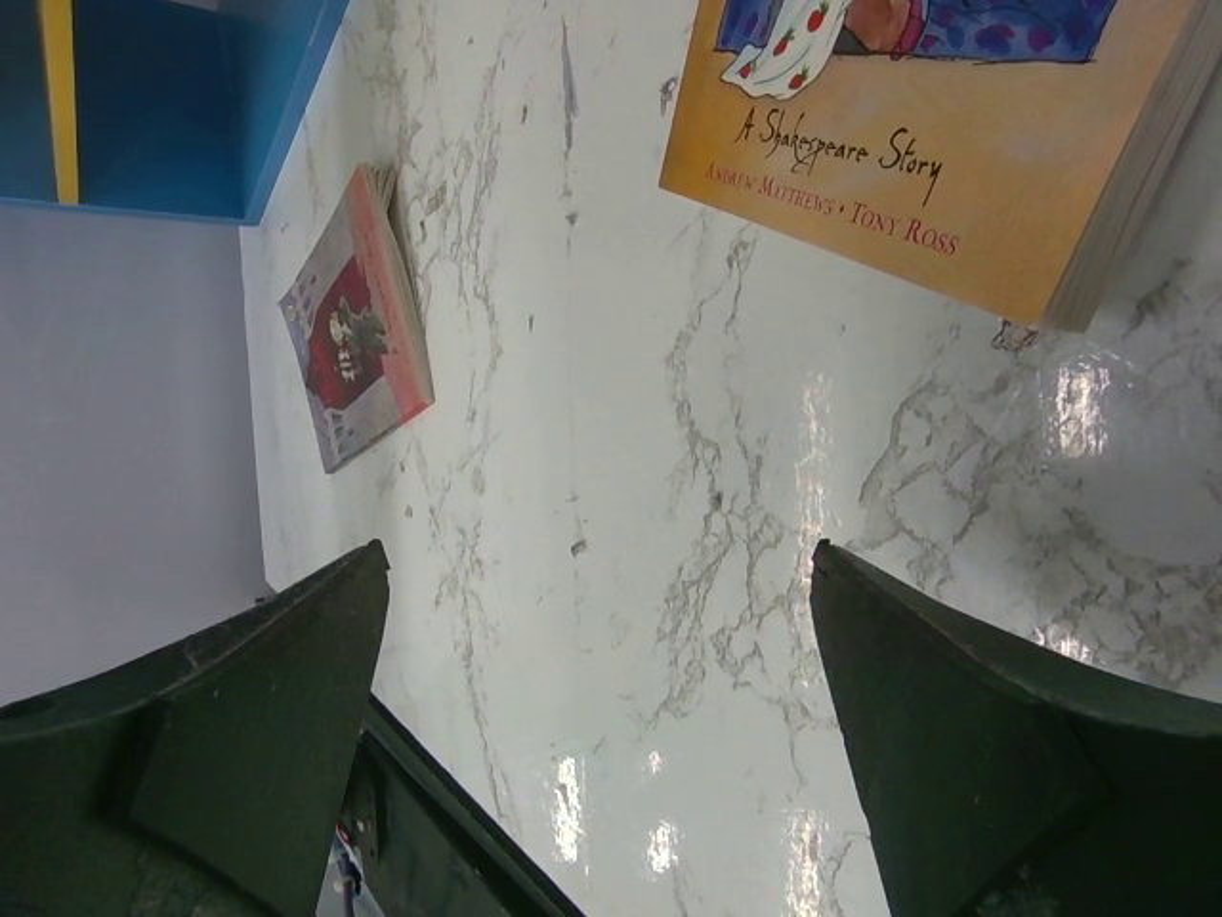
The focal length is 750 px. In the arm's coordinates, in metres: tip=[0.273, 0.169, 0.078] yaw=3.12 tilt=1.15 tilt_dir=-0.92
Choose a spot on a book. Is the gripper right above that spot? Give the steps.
Book: pixel (974, 148)
Going straight down, the gripper lands at: (816, 529)
Gap right in the image ≈ 0.050 m
Gap up in the image ≈ 0.076 m
Image right, in the arm's axes = (cos(yaw), sin(yaw)) = (cos(3.12), sin(3.12)) = (-1.000, 0.022)
Image up, in the arm's axes = (-sin(yaw), cos(yaw)) = (-0.022, -1.000)
Move = gap right · image right + gap up · image up = 0.050 · (-1.000, 0.022) + 0.076 · (-0.022, -1.000) = (-0.052, -0.075) m
Target = tip + move = (0.273, 0.169) + (-0.052, -0.075) = (0.221, 0.094) m
Length of the move = √((-0.052)² + (-0.075)²) = 0.091 m
Lined up (within 0.02 m)? 0.091 ≥ 0.02, so no
